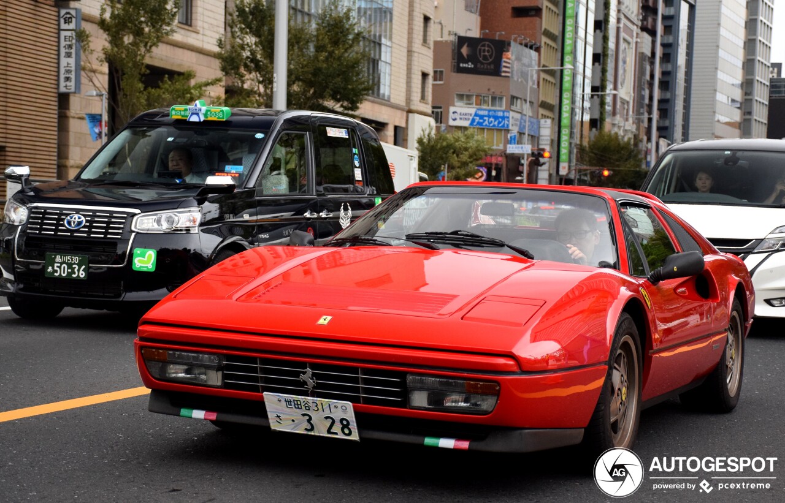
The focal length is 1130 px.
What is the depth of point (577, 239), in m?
5.262
